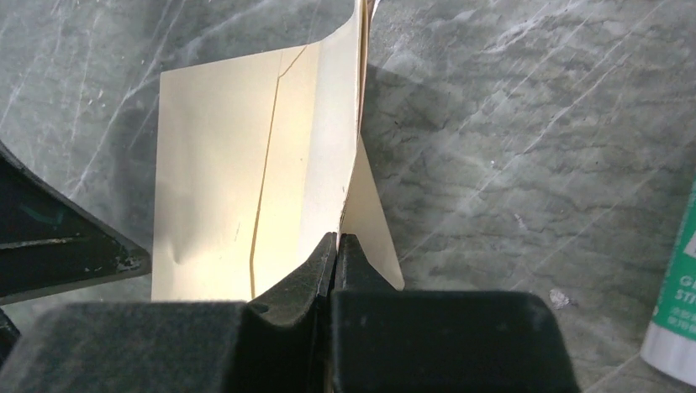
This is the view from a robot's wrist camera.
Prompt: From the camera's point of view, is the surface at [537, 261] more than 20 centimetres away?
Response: Nope.

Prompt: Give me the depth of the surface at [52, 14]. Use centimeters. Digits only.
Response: 30.2

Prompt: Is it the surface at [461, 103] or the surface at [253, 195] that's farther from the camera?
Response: surface at [253, 195]

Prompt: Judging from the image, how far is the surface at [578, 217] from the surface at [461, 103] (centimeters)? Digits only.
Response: 6.1

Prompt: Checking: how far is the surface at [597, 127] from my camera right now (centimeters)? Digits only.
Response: 12.6

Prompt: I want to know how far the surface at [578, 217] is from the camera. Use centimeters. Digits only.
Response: 12.7

